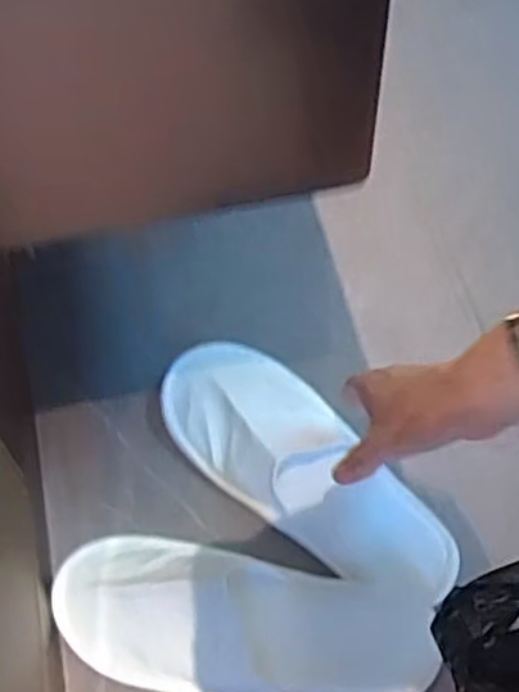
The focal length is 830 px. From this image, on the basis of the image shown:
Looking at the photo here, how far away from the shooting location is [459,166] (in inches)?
33.01

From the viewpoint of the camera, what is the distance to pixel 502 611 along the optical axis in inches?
13.80

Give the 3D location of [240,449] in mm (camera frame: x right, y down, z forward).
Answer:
(-14, 81, 637)

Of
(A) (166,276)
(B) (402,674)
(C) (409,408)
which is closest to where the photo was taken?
(C) (409,408)

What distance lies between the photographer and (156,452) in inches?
27.44

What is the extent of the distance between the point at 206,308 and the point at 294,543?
9.13 inches

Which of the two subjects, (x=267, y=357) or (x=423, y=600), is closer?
(x=423, y=600)

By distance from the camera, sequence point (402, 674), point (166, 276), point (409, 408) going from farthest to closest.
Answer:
point (166, 276), point (402, 674), point (409, 408)

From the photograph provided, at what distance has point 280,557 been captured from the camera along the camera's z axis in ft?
2.018

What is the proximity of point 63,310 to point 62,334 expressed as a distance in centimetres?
2.1

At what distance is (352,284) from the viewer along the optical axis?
2.532 feet

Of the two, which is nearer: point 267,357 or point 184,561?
point 184,561

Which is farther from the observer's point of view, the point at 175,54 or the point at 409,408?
the point at 175,54

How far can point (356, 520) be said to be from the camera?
2.088ft

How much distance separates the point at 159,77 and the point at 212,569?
0.379m

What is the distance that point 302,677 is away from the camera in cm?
56.0

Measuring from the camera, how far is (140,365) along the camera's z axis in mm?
729

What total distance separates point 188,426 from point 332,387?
13.4cm

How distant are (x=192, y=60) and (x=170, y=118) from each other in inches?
1.82

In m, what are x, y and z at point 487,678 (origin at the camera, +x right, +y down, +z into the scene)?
(0.101, 0.147, 0.352)

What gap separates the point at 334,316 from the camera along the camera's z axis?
76.0 cm

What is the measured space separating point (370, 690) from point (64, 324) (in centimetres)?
38.8

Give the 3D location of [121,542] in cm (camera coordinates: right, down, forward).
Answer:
(-10.6, 15.1, 62.6)
